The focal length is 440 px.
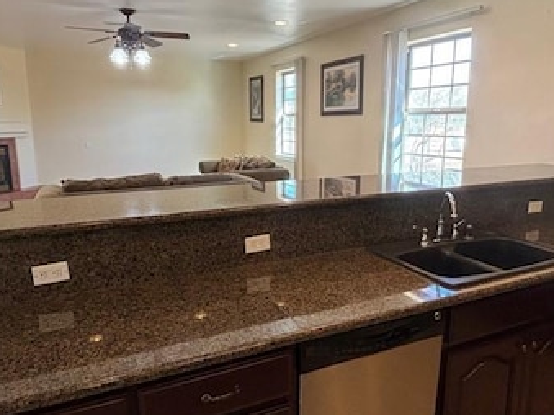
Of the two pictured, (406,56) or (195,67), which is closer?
(406,56)

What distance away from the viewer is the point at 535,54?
3.16 meters

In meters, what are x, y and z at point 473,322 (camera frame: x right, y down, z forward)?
(0.71, 0.42, 1.58)

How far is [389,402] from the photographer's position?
59.1 inches

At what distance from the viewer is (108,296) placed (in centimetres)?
150

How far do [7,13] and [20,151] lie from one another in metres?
2.71

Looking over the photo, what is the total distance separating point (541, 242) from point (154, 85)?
6.88 m

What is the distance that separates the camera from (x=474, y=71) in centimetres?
362

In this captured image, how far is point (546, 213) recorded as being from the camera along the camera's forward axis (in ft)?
8.37

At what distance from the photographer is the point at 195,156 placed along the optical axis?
8180mm

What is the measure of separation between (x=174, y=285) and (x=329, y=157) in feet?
14.1

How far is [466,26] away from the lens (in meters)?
3.67

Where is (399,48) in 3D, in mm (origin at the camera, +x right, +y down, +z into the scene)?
(1240, -1609, 4365)

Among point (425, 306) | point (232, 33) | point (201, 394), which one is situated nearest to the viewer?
point (201, 394)

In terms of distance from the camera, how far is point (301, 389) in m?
1.34

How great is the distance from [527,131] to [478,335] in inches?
90.6

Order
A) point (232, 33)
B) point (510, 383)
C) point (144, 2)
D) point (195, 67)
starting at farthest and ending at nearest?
point (195, 67), point (232, 33), point (144, 2), point (510, 383)

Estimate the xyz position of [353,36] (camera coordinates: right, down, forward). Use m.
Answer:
(0.89, -1.98, 5.01)

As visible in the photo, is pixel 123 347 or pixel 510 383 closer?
pixel 123 347

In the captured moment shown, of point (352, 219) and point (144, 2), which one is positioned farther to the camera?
point (144, 2)

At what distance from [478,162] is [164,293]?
10.3 ft

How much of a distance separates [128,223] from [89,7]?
11.9ft

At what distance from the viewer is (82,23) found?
4.94 meters
